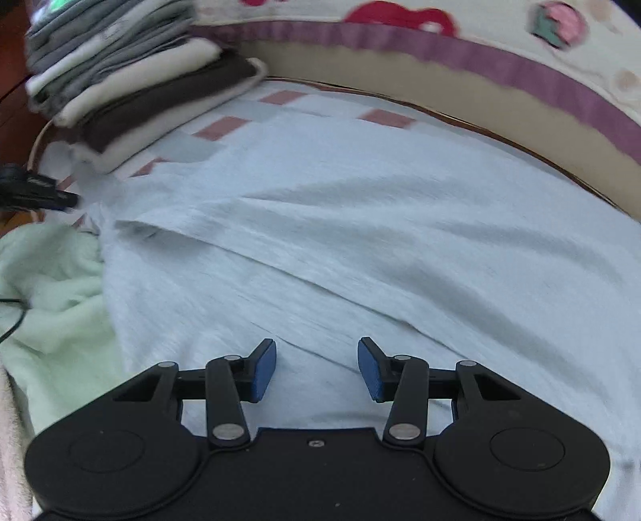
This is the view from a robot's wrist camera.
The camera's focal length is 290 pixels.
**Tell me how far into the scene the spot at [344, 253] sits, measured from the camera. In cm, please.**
22.3

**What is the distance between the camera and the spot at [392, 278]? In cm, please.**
20.6

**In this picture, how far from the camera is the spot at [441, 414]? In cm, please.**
13.5

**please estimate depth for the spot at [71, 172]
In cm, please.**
43.5

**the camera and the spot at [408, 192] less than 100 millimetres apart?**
no

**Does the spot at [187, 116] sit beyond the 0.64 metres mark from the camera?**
no

